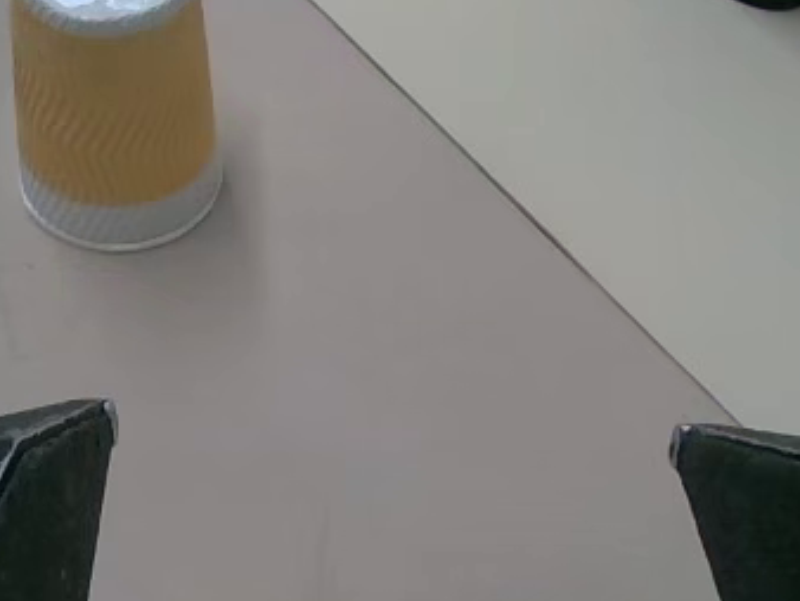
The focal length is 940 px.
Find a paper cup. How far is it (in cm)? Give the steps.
Location: (121, 171)
Endpoints: (15, 89), (205, 70)
Apparent size = sqrt((205 - 15)**2 + (89 - 70)**2) = 191 px
Actual size ~ 5.7 cm
Depth = focal length * actual size / apparent size = 940 * 5.7 / 191 = 28.1 cm
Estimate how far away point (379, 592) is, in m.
0.261
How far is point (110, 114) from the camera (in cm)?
27.3
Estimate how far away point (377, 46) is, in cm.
39.1
